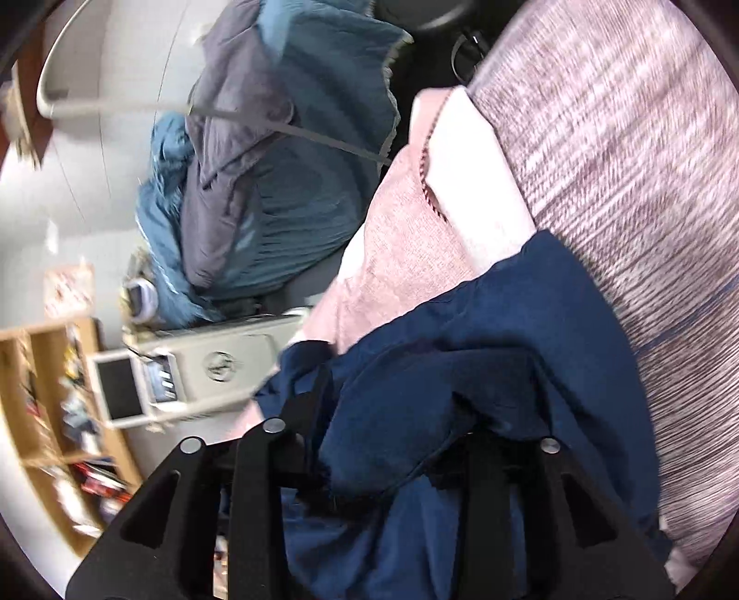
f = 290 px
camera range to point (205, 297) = 49 inches.
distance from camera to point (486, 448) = 3 inches.
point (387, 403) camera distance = 3 inches.
